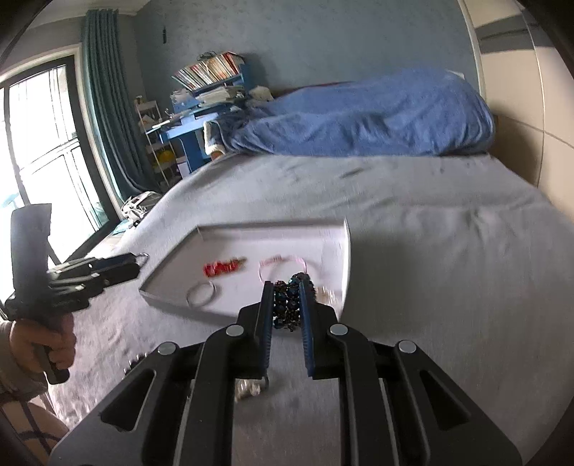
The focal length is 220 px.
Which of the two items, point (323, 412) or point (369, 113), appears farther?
point (369, 113)

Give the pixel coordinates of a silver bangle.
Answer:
(188, 296)

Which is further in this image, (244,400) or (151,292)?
(151,292)

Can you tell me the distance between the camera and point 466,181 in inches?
17.58

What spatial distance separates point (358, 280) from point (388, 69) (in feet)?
5.50

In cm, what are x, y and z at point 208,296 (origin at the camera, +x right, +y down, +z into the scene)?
(-11.0, 8.9, 29.8)

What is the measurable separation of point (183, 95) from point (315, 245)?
1.94 meters

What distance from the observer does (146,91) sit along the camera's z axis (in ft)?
5.46

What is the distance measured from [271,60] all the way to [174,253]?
173.3cm

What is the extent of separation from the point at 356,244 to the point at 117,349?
16.18 inches

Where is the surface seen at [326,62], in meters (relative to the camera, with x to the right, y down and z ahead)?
(0.315, -1.296, 1.251)

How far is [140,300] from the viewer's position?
12.38 inches

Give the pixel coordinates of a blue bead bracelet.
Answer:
(287,305)

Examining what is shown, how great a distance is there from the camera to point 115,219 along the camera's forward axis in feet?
5.77

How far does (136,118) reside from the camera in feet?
5.21

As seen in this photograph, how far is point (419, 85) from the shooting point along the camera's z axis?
0.69 meters

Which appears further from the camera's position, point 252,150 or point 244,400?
point 252,150

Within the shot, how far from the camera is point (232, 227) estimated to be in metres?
0.40

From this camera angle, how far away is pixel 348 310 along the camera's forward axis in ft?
0.78
